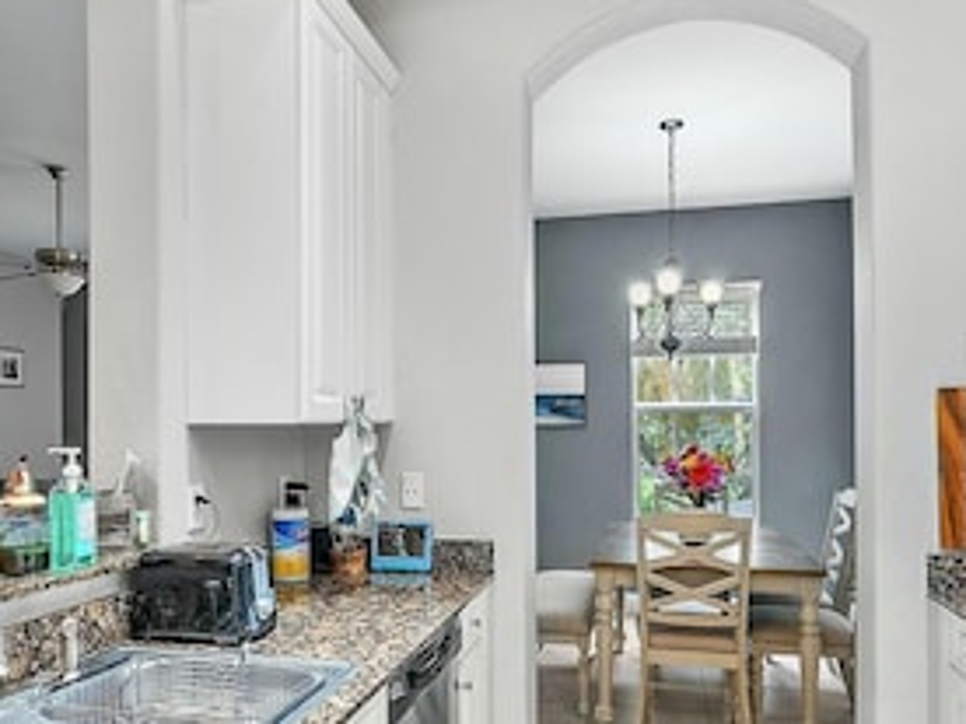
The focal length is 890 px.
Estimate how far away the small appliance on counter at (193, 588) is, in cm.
182.5
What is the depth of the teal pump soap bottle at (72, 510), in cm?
176.9
